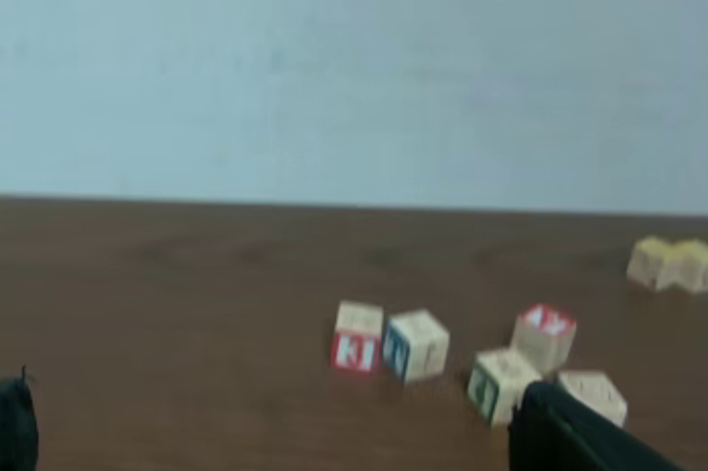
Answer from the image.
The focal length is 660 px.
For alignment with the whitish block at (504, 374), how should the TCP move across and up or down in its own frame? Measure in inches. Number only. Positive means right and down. 5.3, 8.0
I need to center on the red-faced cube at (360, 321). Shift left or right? right
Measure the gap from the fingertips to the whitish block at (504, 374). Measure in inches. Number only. 13.2
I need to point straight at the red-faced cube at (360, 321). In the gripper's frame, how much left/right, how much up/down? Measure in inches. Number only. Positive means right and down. 2.1, 7.8
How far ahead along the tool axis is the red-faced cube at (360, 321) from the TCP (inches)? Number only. 10.8
